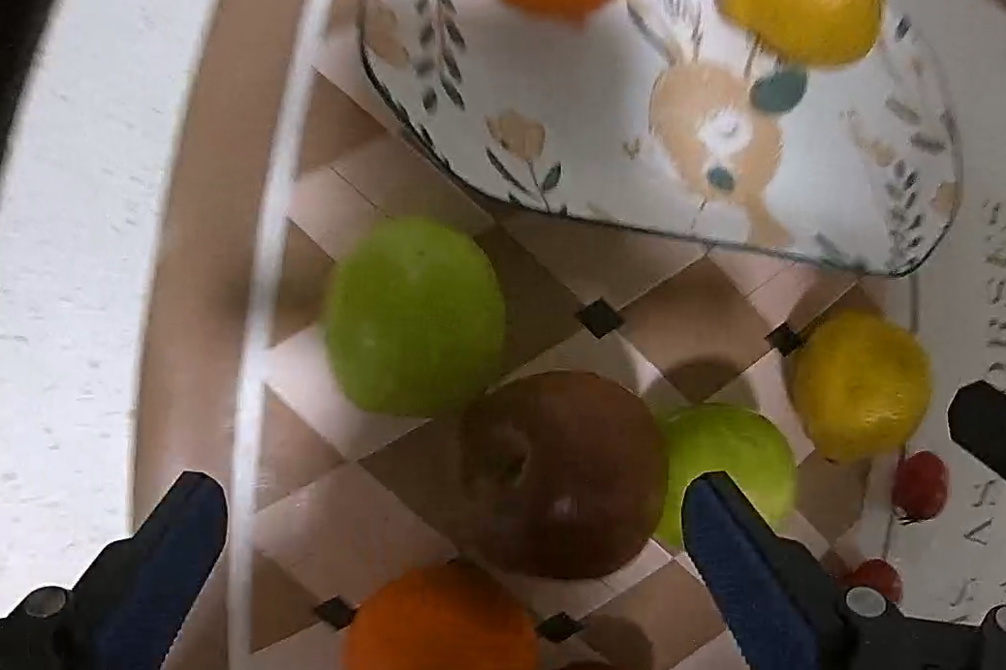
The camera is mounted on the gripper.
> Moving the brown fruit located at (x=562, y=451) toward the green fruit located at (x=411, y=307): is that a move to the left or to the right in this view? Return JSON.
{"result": "left"}
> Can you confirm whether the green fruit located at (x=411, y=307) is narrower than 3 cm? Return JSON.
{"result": false}
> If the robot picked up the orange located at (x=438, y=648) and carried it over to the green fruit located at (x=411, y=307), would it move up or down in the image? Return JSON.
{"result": "up"}
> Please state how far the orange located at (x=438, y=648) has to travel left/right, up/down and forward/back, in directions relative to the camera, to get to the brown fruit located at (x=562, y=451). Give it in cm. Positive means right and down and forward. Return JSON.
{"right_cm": 3.3, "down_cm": -6.5, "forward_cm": -0.7}
